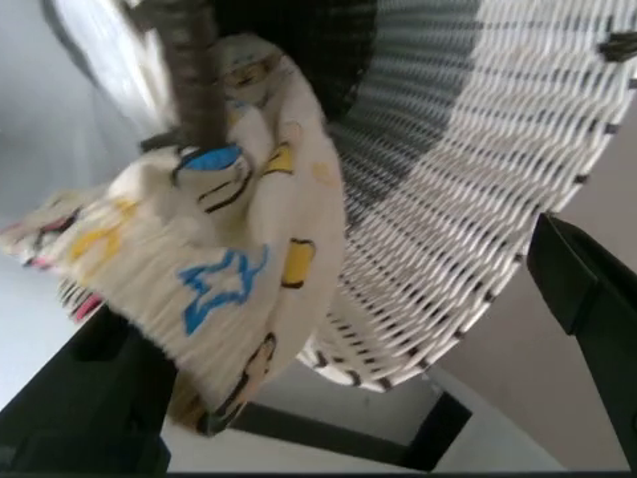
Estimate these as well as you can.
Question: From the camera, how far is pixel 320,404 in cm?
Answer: 88.9 centimeters

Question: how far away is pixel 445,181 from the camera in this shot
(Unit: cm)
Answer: 35.3 centimeters

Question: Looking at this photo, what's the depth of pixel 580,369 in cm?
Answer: 73.5 centimeters

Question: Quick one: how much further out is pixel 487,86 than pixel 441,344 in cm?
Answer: 5.7 centimeters

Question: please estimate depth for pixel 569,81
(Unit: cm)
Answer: 28.5 centimeters

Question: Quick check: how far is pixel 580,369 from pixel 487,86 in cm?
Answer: 62.2 centimeters

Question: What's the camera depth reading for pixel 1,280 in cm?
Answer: 54.9 centimeters

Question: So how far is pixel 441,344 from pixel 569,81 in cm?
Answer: 20.2 centimeters

